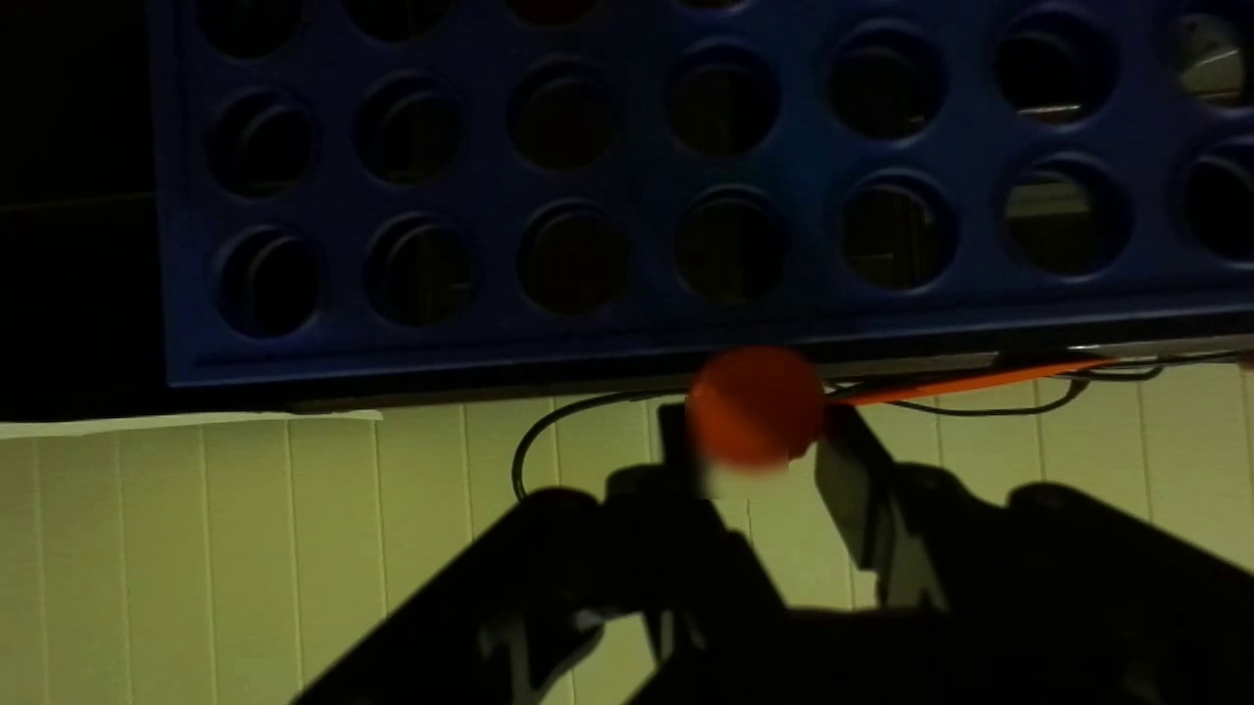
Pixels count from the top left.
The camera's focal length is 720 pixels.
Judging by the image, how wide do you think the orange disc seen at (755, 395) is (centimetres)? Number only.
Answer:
2.9
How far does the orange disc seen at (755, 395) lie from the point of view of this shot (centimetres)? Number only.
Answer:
15.2
